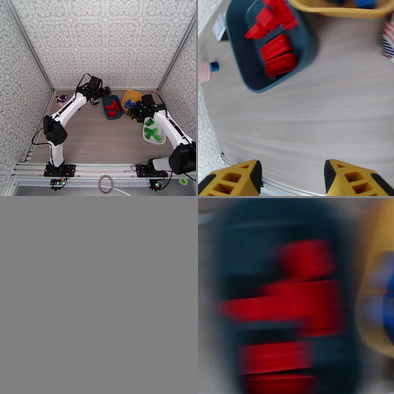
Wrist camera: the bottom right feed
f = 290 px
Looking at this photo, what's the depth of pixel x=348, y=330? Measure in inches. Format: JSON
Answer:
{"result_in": 13.2}
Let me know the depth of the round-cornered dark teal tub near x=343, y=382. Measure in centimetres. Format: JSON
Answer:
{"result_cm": 33.9}
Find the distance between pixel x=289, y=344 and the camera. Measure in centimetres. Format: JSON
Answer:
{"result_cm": 32.6}
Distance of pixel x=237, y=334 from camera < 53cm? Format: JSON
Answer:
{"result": true}
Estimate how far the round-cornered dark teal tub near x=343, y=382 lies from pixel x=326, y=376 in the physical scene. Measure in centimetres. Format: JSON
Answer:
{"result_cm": 3.0}
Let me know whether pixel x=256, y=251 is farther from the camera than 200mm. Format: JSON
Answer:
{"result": true}
